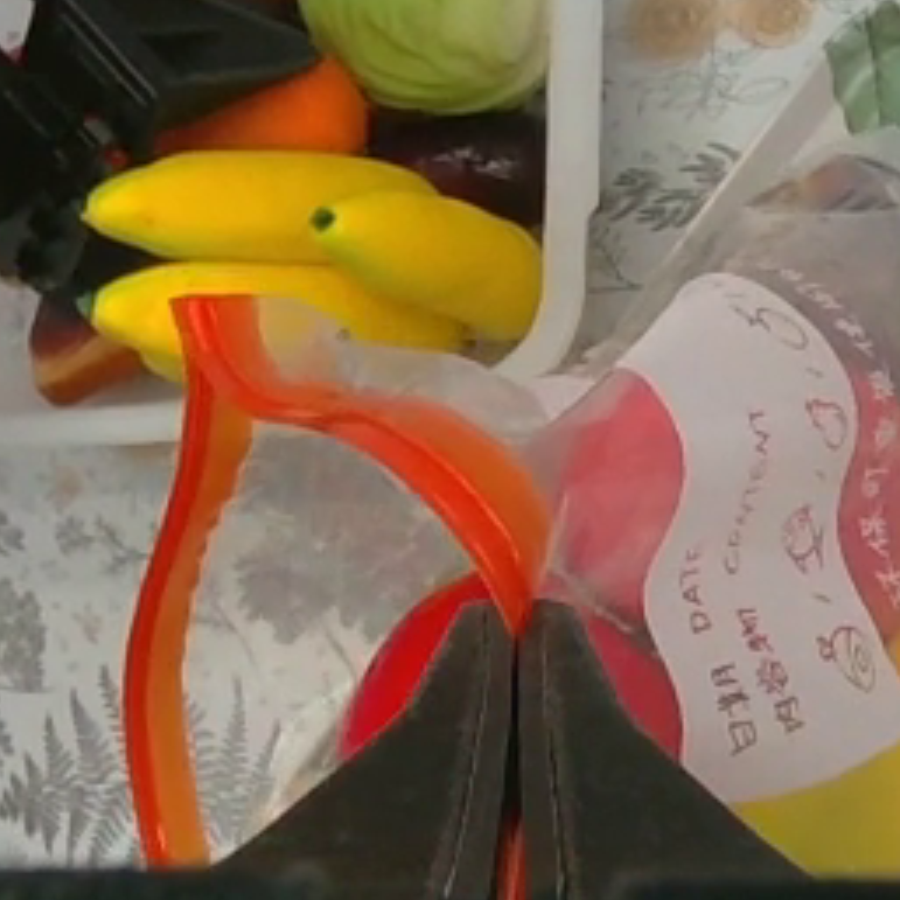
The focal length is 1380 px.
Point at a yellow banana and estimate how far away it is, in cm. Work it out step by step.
Location: (435, 253)
Endpoints: (407, 304), (453, 202)
Apparent size = √((453 - 407)² + (304 - 202)²) = 112 px
Physical size ≈ 3.4 cm
Distance = focal length · physical size / apparent size = 1380 · 3.4 / 112 = 41.9 cm
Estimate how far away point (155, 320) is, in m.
0.399
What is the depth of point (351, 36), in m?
0.473
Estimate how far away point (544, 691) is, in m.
0.114
